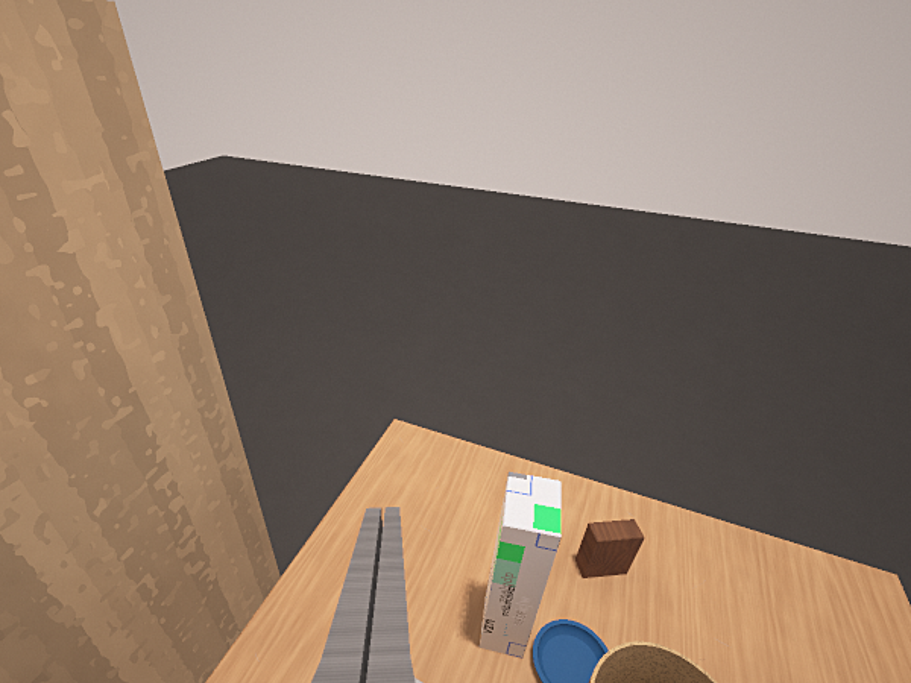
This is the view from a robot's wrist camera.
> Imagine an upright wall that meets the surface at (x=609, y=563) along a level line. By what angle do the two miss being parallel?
About 0 deg.
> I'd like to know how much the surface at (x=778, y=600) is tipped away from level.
About 0 deg.
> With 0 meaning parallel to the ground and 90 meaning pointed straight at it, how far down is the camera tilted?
About 32 deg.
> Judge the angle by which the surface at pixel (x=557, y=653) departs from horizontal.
About 0 deg.
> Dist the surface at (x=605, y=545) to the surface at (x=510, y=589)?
About 13 cm.
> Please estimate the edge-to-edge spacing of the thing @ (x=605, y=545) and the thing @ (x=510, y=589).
About 6 cm.
